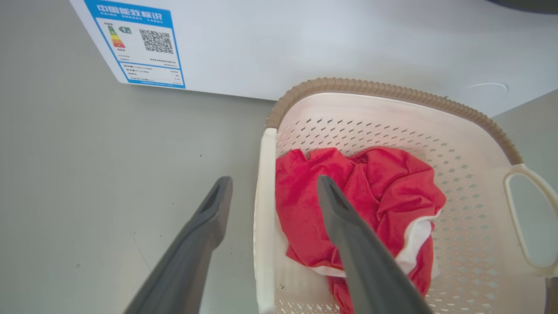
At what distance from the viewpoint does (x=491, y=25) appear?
18.4 cm

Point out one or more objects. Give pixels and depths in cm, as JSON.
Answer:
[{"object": "blue energy label", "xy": [139, 43], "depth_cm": 20.2}, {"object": "washing machine", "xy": [305, 43], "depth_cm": 21.6}]

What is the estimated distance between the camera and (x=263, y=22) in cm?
19.3

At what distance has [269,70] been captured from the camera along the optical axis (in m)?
0.250

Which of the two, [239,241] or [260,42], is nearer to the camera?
[260,42]

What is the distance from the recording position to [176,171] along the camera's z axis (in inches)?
10.14

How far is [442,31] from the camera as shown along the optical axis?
0.195m

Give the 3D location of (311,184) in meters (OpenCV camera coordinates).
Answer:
(0.043, 0.044, 0.264)

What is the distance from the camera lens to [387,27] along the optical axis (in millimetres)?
196

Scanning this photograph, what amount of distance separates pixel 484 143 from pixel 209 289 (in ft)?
1.157

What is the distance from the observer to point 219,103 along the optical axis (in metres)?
0.299

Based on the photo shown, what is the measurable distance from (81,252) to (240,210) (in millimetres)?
170

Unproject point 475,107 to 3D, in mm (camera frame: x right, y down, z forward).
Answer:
(318, -67, 323)

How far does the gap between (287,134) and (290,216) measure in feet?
0.331

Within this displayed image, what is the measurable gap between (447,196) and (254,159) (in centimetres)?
26.2

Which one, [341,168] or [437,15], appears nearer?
[437,15]

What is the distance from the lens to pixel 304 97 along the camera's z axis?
0.176m

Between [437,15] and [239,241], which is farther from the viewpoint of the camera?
[239,241]
